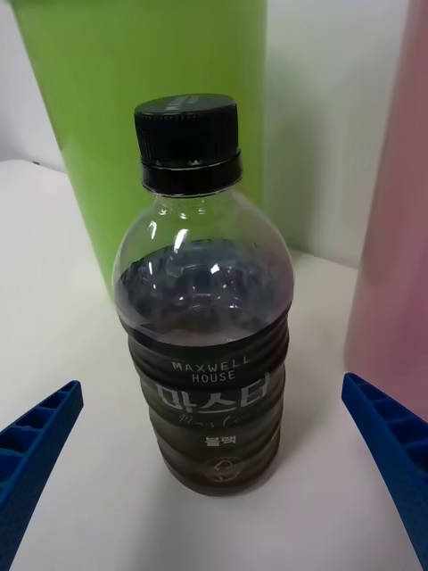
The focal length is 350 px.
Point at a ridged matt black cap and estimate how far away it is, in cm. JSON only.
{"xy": [182, 145], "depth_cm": 9.4}
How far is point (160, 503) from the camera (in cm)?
18.3
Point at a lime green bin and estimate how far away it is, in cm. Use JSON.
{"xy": [91, 72], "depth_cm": 18.1}
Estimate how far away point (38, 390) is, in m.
0.249
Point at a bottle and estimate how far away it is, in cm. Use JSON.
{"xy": [204, 300], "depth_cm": 11.1}
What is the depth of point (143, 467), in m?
0.200
